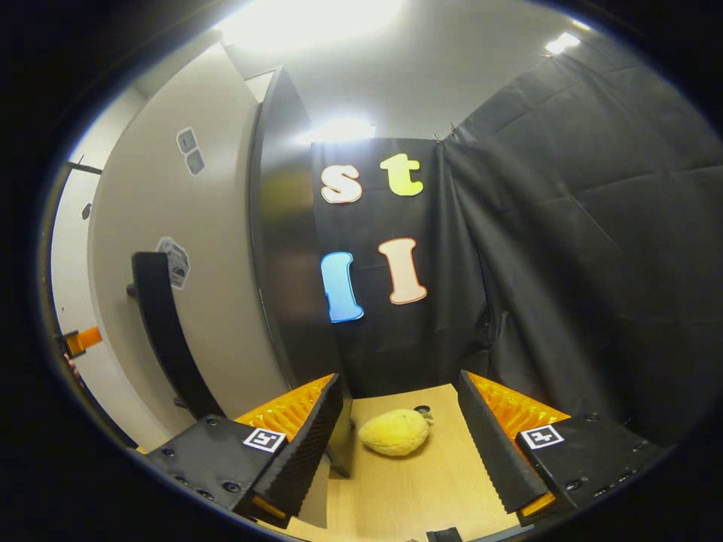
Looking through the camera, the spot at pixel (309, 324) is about 46.9 centimeters away.
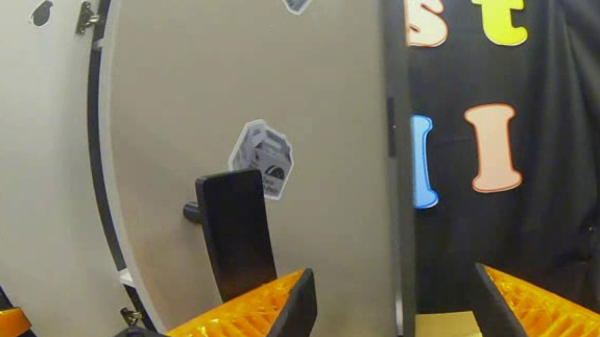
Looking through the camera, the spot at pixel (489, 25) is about 84.5 centimeters away.
